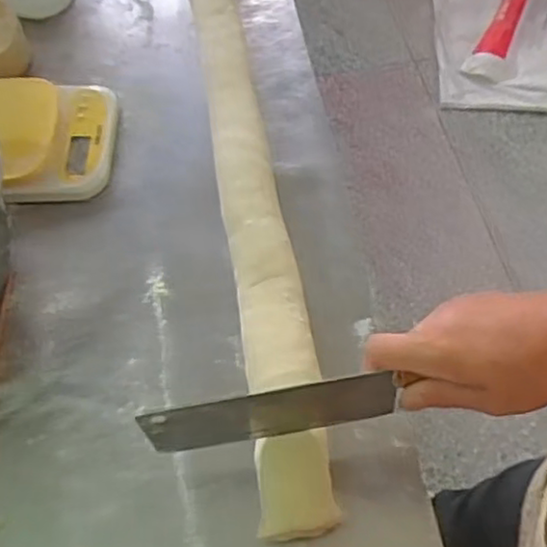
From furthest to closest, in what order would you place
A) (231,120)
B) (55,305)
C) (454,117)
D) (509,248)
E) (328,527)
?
(454,117)
(509,248)
(231,120)
(55,305)
(328,527)

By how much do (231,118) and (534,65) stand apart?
1386 millimetres

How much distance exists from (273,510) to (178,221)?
30.0cm

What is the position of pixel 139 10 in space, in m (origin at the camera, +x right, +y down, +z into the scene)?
(-0.166, -0.326, 0.853)

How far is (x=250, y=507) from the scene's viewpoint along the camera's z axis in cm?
54.2

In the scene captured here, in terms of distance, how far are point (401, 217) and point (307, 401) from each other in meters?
1.213

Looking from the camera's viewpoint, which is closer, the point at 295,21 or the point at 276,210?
the point at 276,210

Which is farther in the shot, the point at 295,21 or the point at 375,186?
the point at 375,186

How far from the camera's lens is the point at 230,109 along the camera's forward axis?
70.7 centimetres

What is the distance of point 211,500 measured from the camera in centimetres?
54.2

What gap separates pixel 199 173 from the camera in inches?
28.26

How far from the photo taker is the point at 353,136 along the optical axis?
173.7 cm

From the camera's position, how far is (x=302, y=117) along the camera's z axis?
75.6cm

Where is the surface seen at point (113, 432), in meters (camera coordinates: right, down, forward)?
(-0.132, 0.131, 0.573)

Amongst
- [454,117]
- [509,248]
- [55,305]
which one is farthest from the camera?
[454,117]

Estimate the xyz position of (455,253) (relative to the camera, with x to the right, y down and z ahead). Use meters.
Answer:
(0.408, -0.045, 1.568)

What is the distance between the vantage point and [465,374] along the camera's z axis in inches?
16.75

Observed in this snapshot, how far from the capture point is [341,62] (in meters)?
1.884

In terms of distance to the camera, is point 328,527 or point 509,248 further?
point 509,248

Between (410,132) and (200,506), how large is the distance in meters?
1.382

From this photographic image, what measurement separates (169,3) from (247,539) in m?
0.639

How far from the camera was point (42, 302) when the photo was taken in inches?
25.08

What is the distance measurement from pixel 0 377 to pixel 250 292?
0.757 feet
